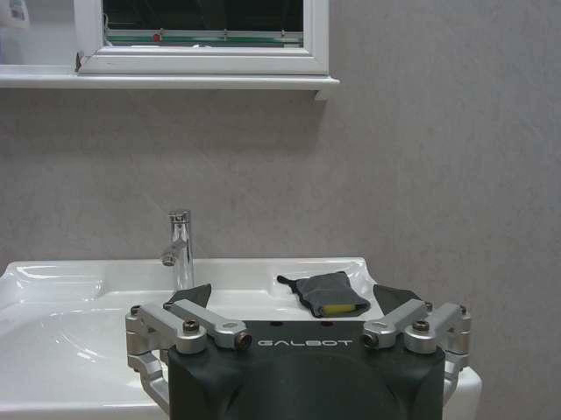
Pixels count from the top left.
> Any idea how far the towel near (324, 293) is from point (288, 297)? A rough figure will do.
Around 4in.
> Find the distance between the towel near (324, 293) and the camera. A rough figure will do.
Around 26in.
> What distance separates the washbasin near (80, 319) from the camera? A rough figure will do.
Around 26in.
